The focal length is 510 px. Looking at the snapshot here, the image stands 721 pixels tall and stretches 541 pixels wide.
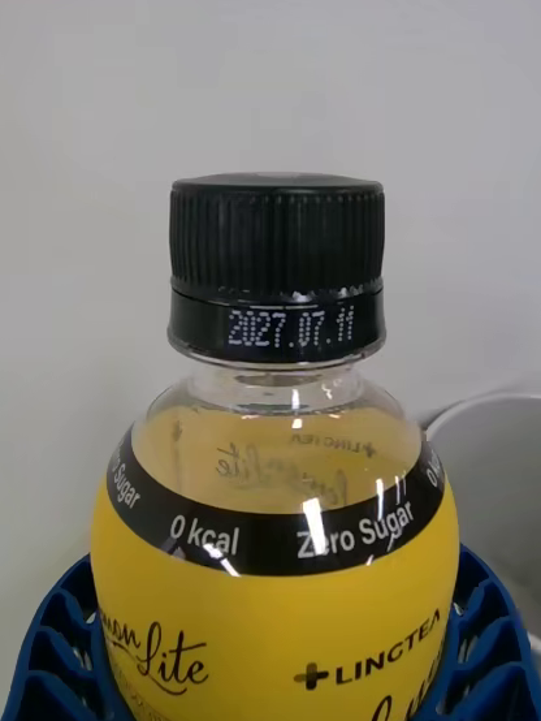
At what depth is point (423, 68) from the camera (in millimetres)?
252

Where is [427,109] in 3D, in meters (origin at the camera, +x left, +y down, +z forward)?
(-0.081, -0.129, 0.260)

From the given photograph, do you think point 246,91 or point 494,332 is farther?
point 494,332

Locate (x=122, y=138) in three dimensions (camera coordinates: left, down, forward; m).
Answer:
(0.063, -0.095, 0.218)

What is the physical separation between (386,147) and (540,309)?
0.591ft

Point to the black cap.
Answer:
(276,255)

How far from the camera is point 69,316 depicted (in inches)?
9.27

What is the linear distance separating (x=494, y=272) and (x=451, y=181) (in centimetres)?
7.4

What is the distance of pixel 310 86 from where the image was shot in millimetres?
238

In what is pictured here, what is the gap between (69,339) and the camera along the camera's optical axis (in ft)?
0.789

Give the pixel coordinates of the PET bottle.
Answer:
(276, 592)

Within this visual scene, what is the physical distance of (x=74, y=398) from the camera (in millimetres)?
255

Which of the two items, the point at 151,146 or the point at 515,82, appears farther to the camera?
the point at 515,82

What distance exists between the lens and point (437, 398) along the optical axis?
375 mm

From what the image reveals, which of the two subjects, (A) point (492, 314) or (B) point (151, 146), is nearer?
(B) point (151, 146)

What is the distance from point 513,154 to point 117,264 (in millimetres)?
229

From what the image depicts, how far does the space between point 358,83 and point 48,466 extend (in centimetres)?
24.8

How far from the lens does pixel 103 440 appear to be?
27.3 cm

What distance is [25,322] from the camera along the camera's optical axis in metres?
0.230
